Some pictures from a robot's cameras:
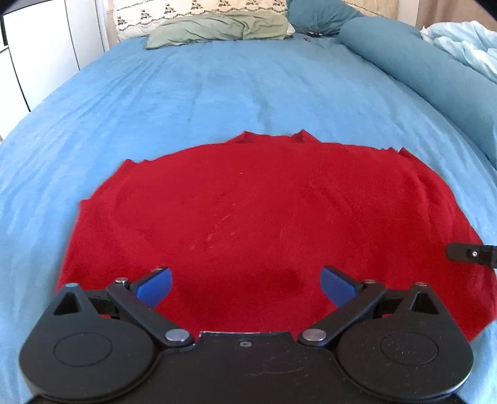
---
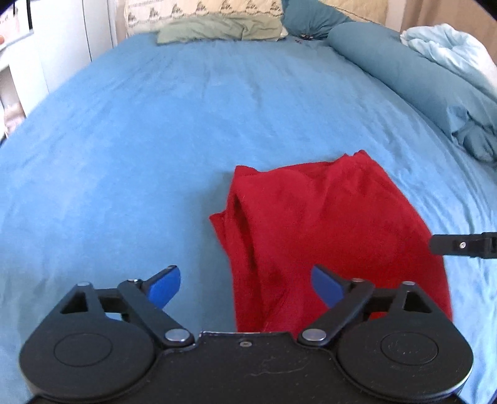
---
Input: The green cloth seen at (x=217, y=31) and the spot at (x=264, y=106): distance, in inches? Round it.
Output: 33 inches
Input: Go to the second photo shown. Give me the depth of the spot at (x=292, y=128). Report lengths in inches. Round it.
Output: 13 inches
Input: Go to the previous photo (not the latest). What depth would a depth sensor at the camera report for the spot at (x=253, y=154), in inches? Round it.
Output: 9 inches
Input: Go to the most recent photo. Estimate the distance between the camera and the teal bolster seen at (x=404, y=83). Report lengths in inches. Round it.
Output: 19 inches
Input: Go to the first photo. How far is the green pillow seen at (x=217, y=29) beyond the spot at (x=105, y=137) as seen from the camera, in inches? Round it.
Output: 17 inches
